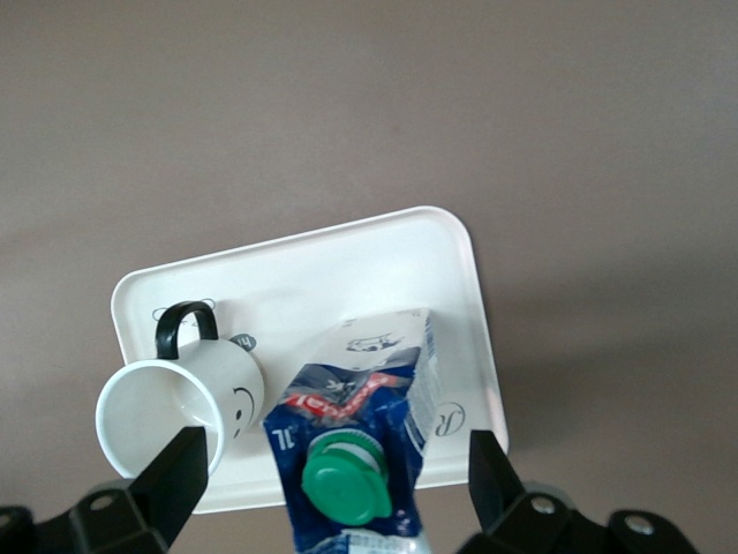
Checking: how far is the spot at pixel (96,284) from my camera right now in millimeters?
398 mm
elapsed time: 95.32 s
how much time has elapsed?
95.32 s have elapsed.
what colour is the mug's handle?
the mug's handle is black.
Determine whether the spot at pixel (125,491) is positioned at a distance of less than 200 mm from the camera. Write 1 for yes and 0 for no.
1
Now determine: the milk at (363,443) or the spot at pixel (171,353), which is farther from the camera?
the spot at pixel (171,353)
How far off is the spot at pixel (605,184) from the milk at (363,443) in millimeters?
271 mm
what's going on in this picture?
a gripper is reaching over a tray that has a mug lying on its side and a carton with a screw cap.
